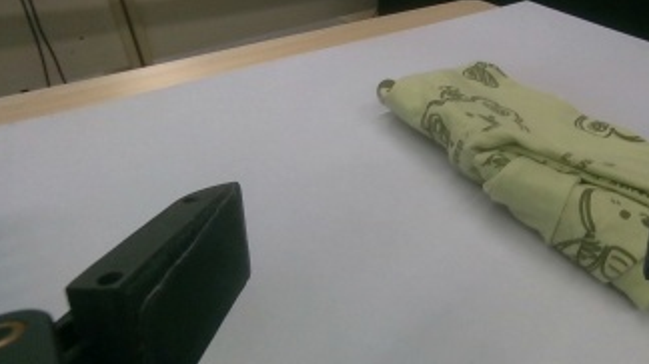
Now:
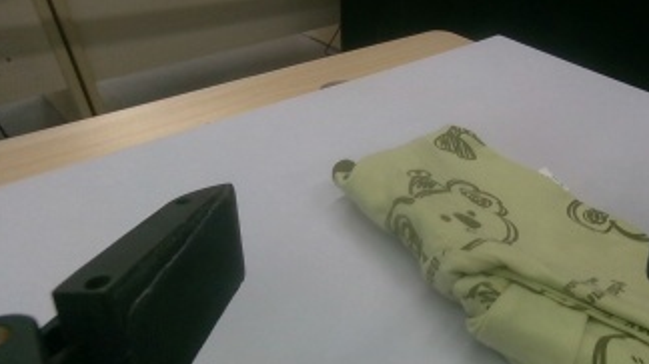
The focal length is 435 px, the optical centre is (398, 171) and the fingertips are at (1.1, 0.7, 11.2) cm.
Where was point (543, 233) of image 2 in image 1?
[551, 134]
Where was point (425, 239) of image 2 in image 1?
[452, 128]
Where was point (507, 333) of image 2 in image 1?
[514, 185]
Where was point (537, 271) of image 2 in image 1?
[541, 146]
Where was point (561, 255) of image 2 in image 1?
[565, 146]
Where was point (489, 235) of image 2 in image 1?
[505, 128]
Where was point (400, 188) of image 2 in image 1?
[433, 96]
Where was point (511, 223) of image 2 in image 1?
[525, 126]
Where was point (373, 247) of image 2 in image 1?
[410, 146]
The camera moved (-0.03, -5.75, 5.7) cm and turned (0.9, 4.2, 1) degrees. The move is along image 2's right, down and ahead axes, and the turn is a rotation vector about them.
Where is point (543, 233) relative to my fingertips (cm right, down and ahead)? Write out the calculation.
In image 1: (551, 134)
Lens distortion: small
With the camera's turn undone = (551, 134) rotated by (-0.9, -4.2, -1) degrees = (515, 139)
Parallax in y = 139 - 233 = -94 px
Pixels from centre = 139 - 171 = -32 px
Depth = (focal length · move down - pixels from centre · move ahead) / parallax = (435 · (-5.75) - (-32) · 5.7) / (-94) = (-2501.25 - (-182.4)) / (-94) = -2318.85 / (-94) = 24.7 cm
Right of the camera = (x - centre x) · depth / focal length = (543 - 398) · 24.7 / 435 = 8.2 cm
Down from the camera = (y - centre y) · depth / focal length = (233 - 171) · 24.7 / 435 = 3.5 cm
Offset = (right, down, depth) - fingertips = (8.2, 3.5, 24.7) - (1.1, 0.7, 11.2) = (7.1, 2.8, 13.5) cm
Between the fingers? no
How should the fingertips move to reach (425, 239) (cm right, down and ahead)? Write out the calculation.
In image 1: (452, 128)
Lens distortion: small
With the camera's turn undone = (452, 128) rotated by (-0.9, -4.2, -1) degrees = (419, 134)
Parallax in y = 134 - 239 = -105 px
Pixels from centre = 134 - 171 = -37 px
Depth = (focal length · move down - pixels from centre · move ahead) / parallax = (435 · (-5.75) - (-37) · 5.7) / (-105) = (-2501.25 - (-210.9)) / (-105) = -2290.35 / (-105) = 21.8 cm
Right of the camera = (x - centre x) · depth / focal length = (425 - 398) · 21.8 / 435 = 1.4 cm
Down from the camera = (y - centre y) · depth / focal length = (239 - 171) · 21.8 / 435 = 3.4 cm
Offset = (right, down, depth) - fingertips = (1.4, 3.4, 21.8) - (1.1, 0.7, 11.2) = (0.3, 2.7, 10.6) cm
Between the fingers? no
